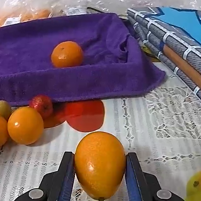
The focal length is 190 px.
So how far away from us is the purple towel near (34, 81) in this picture in millimeters?
Answer: around 194 mm
Is the oval orange fruit near (99, 166) more than 70 mm in width?
Answer: nope
From the camera, how far is the oval orange fruit near (99, 166) in millimeters?
Answer: around 97 mm
